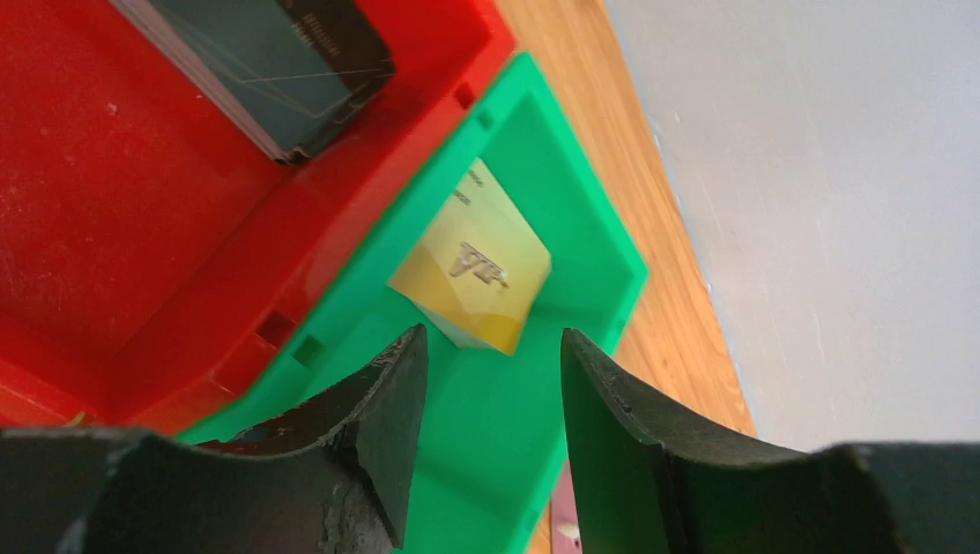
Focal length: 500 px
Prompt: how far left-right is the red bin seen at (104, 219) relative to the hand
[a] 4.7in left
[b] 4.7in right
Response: [a]

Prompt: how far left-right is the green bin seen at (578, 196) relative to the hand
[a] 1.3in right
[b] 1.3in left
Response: [a]

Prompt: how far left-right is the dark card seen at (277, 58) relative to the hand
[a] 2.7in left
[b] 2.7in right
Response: [a]

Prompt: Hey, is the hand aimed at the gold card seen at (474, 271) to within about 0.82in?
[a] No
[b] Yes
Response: [a]

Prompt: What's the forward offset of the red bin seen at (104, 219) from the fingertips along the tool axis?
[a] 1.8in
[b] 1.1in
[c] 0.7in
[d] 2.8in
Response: [b]

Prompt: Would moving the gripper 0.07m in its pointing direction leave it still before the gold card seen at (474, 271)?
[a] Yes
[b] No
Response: [b]

